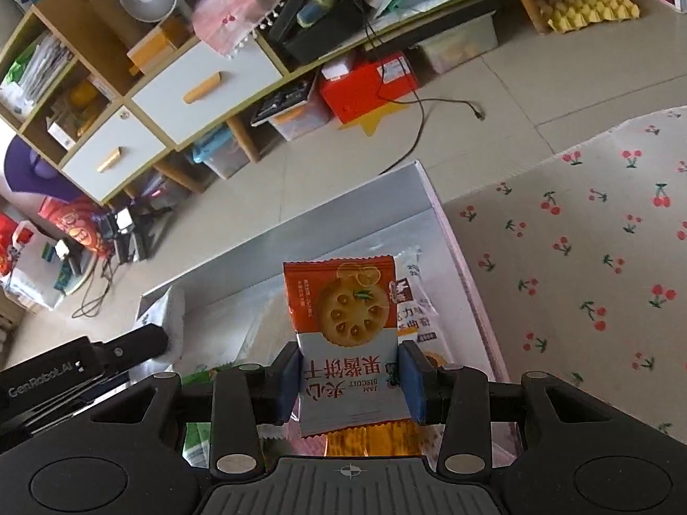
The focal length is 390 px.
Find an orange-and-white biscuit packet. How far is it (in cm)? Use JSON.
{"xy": [343, 307], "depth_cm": 12.8}
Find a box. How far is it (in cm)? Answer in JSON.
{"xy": [470, 39], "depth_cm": 83.0}
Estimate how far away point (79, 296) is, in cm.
133.2
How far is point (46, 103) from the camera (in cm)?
83.8
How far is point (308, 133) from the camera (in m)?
1.031
